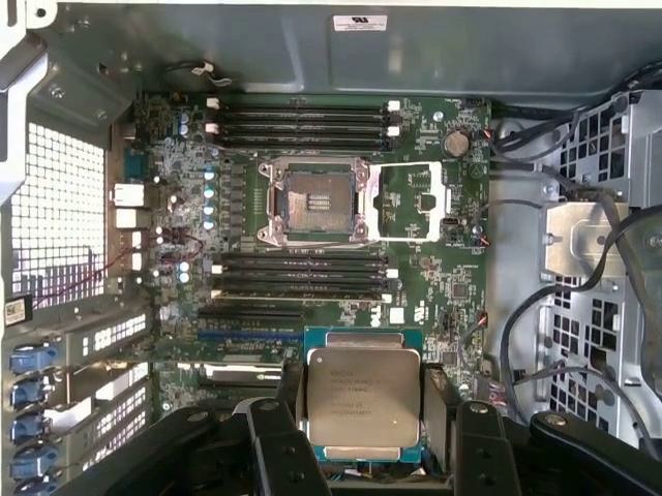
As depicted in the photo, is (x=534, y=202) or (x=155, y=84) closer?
(x=155, y=84)

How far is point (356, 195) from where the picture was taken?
1.130 ft

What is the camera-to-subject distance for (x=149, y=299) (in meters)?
0.352

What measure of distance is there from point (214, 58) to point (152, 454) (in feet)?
0.890

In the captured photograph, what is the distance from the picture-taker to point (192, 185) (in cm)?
34.8

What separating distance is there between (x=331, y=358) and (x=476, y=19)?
19.8 centimetres

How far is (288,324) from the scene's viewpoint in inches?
13.84

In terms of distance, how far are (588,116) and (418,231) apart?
156 mm

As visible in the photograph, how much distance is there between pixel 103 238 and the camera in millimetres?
312

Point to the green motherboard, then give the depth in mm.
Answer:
(434, 259), 349 mm

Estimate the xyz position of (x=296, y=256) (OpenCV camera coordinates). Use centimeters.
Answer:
(-3.0, 0.3, 34.6)

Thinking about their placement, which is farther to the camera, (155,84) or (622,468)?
(155,84)

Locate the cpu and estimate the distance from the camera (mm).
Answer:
[364,397], 155 mm

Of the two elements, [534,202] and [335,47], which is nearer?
[335,47]

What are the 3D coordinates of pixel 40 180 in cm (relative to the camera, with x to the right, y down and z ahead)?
(-17.7, -4.4, 24.6)

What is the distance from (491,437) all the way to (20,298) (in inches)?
9.34

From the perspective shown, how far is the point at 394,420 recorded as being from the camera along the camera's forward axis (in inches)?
6.13

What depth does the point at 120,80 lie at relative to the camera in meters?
0.280

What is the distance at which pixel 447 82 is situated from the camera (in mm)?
320
